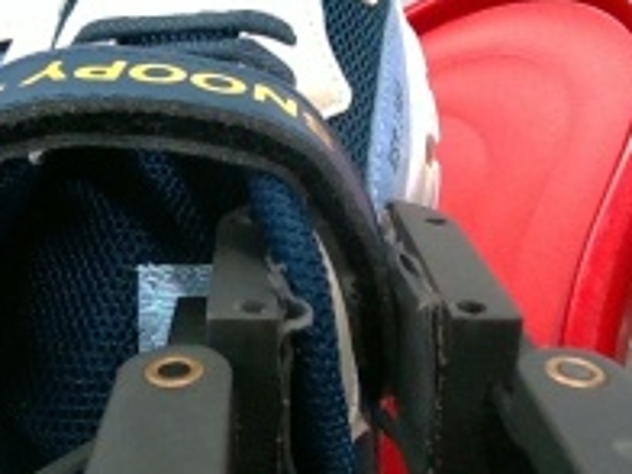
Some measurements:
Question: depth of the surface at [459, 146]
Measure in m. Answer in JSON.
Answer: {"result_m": 0.247}

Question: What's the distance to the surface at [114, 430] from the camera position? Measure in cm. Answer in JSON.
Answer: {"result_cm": 6.1}

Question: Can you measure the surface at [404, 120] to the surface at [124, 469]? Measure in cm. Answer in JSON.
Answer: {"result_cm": 9.7}

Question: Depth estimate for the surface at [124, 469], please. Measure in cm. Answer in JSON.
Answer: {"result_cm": 5.6}

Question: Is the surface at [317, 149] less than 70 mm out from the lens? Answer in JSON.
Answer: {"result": false}

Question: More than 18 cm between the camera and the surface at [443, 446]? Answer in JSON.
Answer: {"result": false}

